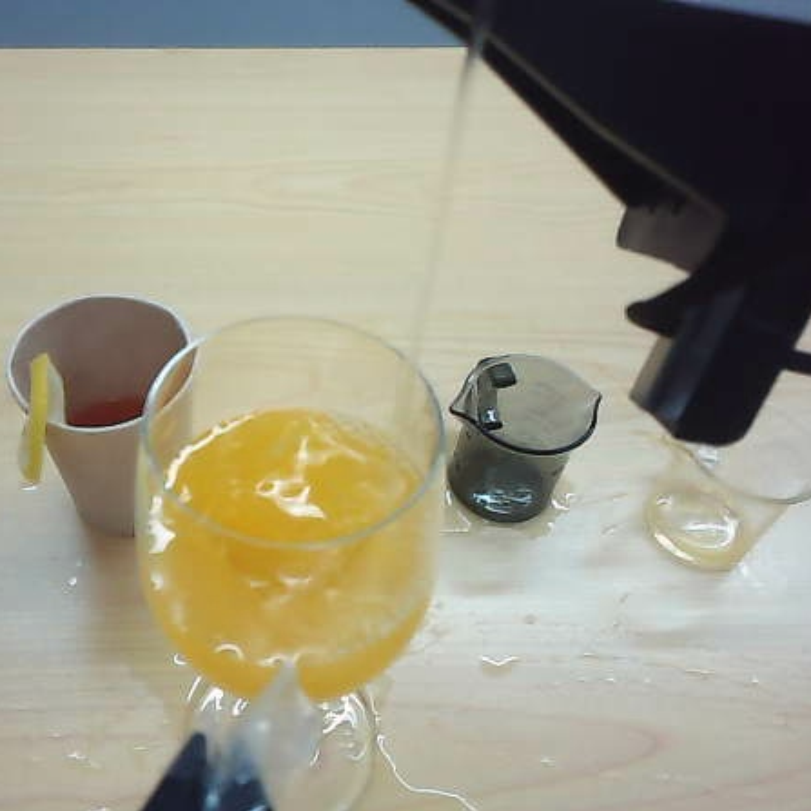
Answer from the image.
From the fingertips, how far forward (along the gripper axis) is the goblet at (289, 527) (cm)? Tell me briefly.

9.7 cm.

